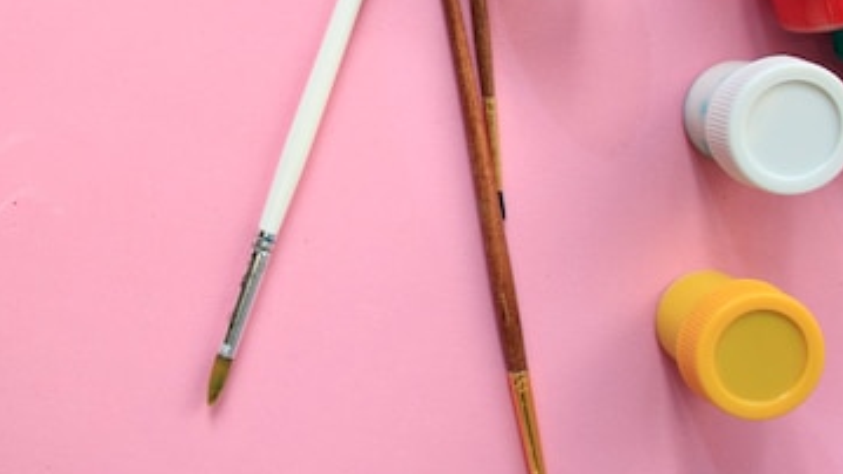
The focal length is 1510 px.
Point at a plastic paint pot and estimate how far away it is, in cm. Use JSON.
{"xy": [740, 343], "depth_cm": 37.9}
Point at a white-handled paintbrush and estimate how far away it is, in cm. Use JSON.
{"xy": [325, 71], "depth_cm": 38.9}
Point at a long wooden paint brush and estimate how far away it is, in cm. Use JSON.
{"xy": [491, 238], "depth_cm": 39.3}
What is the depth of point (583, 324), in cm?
40.2
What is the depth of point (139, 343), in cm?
39.6
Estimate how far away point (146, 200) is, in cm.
39.5
